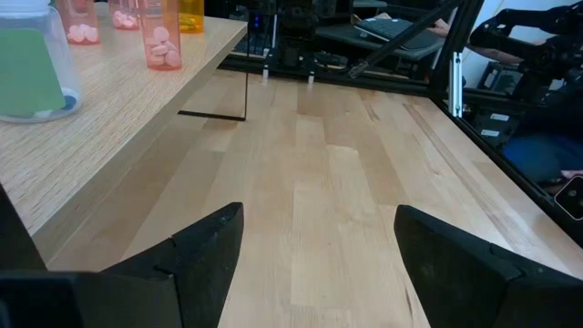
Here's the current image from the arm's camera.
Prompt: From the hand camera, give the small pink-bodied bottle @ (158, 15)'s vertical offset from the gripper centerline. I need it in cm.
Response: 8.3 up

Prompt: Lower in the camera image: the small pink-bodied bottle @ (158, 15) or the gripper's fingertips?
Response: the gripper's fingertips

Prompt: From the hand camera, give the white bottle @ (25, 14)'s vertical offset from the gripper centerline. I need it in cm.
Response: 7.1 up

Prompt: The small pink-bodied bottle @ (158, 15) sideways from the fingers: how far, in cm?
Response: 9.5 left

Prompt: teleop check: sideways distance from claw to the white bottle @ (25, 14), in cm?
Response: 10.3 left

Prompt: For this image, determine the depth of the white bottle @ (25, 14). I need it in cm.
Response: 10.1

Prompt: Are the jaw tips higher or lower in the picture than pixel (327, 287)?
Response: higher

